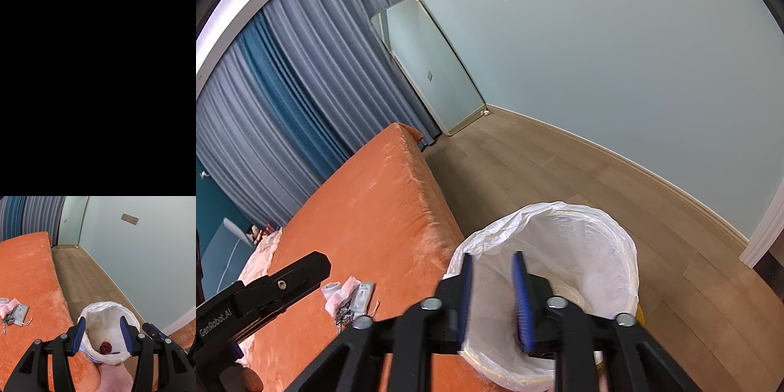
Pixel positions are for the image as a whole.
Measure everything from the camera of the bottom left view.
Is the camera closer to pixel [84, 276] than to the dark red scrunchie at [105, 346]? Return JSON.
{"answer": false}
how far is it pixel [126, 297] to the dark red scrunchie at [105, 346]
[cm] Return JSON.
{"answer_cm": 81.7}
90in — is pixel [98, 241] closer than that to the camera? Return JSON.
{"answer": true}
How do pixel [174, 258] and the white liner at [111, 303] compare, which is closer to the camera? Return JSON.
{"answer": "white liner at [111, 303]"}
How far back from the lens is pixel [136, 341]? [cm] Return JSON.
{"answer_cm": 7.4}
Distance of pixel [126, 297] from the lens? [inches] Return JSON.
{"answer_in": 45.3}
